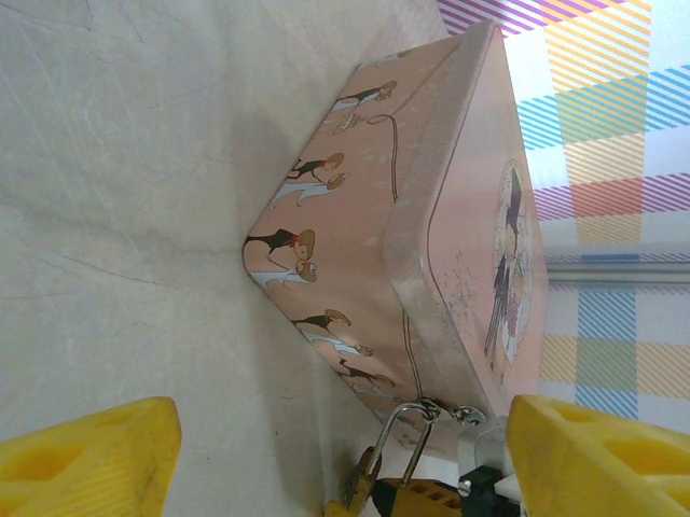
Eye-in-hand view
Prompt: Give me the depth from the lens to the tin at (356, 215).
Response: 0.162m.

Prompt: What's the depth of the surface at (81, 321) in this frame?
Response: 0.131m.

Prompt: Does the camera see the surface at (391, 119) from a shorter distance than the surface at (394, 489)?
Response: Yes.

